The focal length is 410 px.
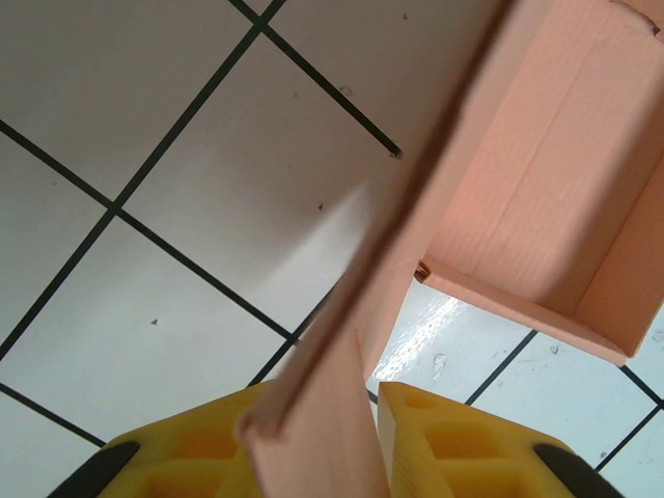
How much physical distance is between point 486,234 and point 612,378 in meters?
0.120

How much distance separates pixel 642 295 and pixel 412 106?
0.472ft

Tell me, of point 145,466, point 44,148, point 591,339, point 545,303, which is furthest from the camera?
point 545,303

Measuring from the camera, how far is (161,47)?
16.5 centimetres

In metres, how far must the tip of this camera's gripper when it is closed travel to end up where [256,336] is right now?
0.111

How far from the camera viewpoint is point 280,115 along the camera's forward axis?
0.177m

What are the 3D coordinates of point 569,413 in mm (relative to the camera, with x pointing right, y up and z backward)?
(137, -93, -233)

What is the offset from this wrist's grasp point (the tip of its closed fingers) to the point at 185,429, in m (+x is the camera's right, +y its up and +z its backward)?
(-0.026, 0.004, 0.023)

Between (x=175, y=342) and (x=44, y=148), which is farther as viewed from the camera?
(x=175, y=342)

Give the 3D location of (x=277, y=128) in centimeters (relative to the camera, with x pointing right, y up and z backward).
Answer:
(-2.3, 5.4, -17.8)

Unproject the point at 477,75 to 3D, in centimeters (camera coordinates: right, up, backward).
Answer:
(6.7, 8.0, -18.4)

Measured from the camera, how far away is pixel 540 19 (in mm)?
183

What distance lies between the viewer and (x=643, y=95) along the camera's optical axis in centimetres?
19.7

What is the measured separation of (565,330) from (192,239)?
0.566 ft

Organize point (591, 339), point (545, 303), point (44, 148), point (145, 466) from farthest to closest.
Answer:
1. point (545, 303)
2. point (591, 339)
3. point (44, 148)
4. point (145, 466)

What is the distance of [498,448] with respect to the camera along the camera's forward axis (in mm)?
65

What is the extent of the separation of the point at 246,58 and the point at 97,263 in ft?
0.361

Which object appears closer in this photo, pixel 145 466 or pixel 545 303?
pixel 145 466

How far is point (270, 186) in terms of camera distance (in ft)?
0.602

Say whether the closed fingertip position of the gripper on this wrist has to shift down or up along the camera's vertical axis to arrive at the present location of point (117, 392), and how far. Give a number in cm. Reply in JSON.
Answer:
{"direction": "down", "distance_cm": 3.4}

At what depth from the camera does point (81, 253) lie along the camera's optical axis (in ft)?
0.587

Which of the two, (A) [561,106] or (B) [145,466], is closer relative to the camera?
(B) [145,466]

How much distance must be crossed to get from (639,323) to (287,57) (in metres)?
0.204

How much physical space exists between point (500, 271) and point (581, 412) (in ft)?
0.342

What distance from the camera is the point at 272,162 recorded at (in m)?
0.181

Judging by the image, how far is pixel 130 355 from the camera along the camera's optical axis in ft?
0.629

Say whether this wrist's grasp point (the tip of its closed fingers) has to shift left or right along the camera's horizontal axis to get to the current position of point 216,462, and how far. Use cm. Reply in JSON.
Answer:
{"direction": "left", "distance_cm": 1.8}
